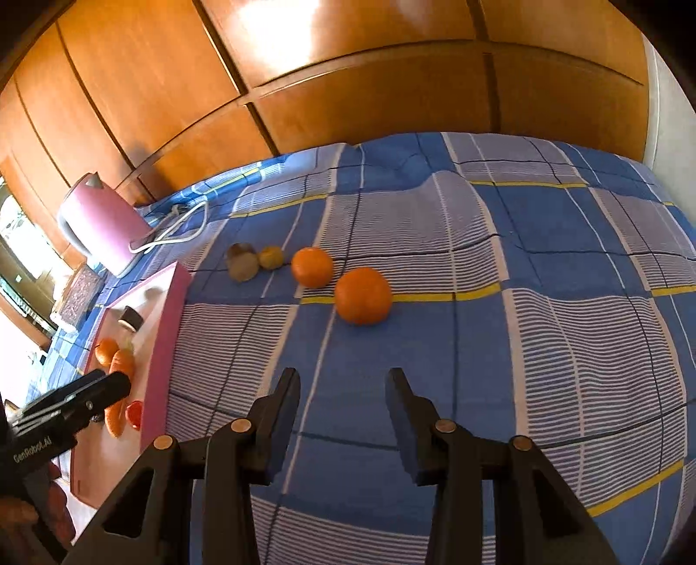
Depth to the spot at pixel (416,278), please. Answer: Approximately 20.5 cm
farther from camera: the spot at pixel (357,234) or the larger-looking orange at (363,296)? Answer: The spot at pixel (357,234)
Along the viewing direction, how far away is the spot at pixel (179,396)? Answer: Approximately 20.2 cm
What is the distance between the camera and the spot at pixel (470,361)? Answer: Approximately 15.2 cm
